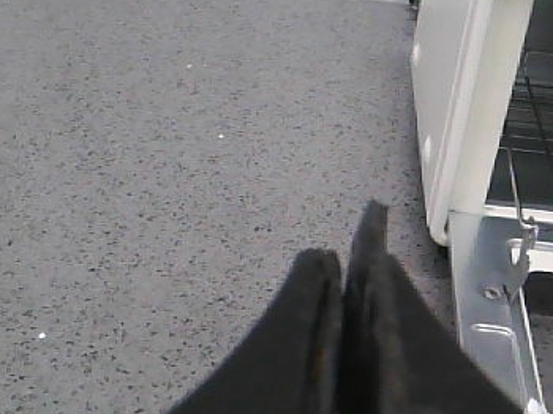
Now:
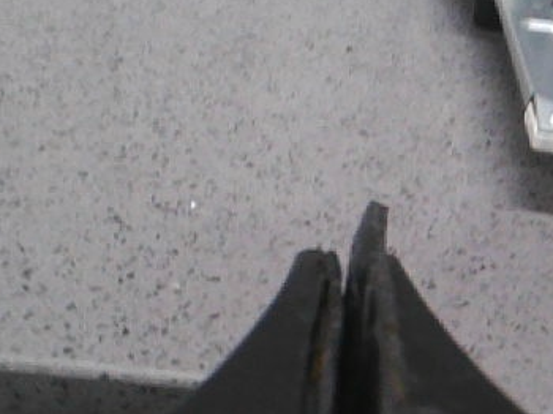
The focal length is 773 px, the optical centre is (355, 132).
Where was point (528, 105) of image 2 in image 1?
out of view
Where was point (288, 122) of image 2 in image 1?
out of view
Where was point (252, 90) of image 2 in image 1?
hidden
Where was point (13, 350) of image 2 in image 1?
out of view
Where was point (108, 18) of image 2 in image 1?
[83, 284]
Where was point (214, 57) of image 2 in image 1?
[182, 338]
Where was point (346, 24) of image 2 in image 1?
hidden
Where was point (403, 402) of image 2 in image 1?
on the gripper
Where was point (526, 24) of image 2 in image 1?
[475, 327]
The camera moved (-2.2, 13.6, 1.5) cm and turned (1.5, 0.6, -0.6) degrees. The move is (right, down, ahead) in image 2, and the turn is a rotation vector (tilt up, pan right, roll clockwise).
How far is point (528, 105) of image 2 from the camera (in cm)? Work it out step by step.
Match in image 1: out of view, so can't triangulate
Estimated depth ~ 26.5 cm
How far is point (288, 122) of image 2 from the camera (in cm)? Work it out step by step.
Match in image 1: out of view, so can't triangulate
Estimated depth ~ 29.7 cm
